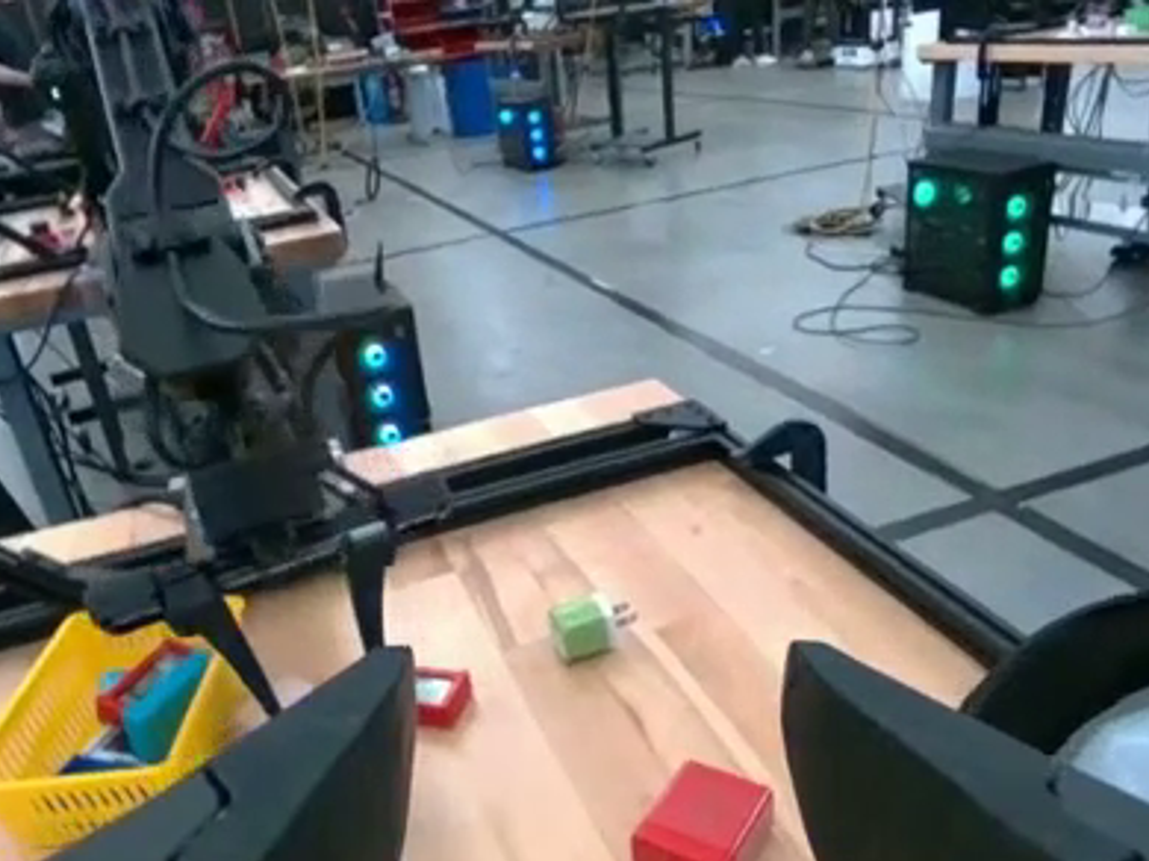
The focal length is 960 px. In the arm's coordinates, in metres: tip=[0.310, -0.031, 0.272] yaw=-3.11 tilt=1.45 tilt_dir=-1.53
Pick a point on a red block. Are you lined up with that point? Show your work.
Red block: at (696, 838)
Where the gripper would land if lowered vertically: below the image
Offset right in the image ≈ 0.032 m
Offset up in the image ≈ 0.222 m
Image right, in the arm's axes = (cos(yaw), sin(yaw)) = (cos(-3.11), sin(-3.11)) = (-1.000, -0.032)
Image up, in the arm's axes = (-sin(yaw), cos(yaw)) = (0.032, -1.000)
Move = offset right * image right + offset up * image up = 0.032 * (-1.000, -0.032) + 0.222 * (0.032, -1.000) = (-0.025, -0.223) m
Goal = tip + move = (0.310, -0.031) + (-0.025, -0.223) = (0.285, -0.254) m
Distance to move = sqrt((-0.025)^2 + (-0.223)^2) = 0.224 m
Lined up (within 0.02 m)? 0.224 >= 0.02, so no
